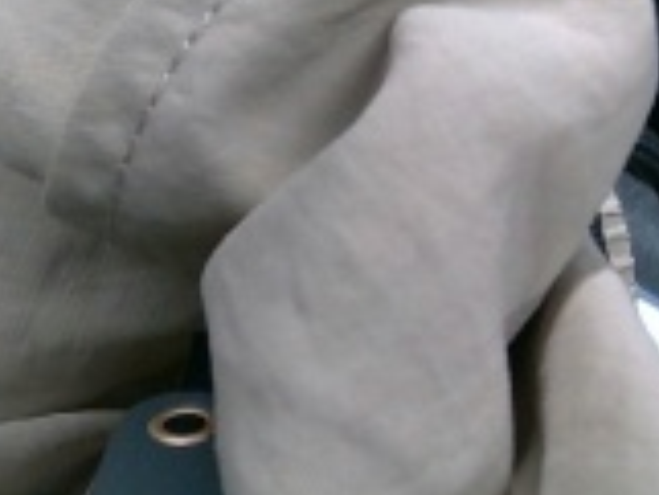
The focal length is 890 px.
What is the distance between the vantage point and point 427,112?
2.84 inches

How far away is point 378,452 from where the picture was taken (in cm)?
6.8

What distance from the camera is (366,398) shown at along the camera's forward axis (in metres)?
0.07

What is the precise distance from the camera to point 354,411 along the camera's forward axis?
69mm

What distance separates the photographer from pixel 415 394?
0.227 ft

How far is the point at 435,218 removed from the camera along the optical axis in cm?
7.1

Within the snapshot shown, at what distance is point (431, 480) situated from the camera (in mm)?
68

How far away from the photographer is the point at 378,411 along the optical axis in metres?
0.07

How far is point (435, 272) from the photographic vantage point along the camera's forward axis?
0.07m
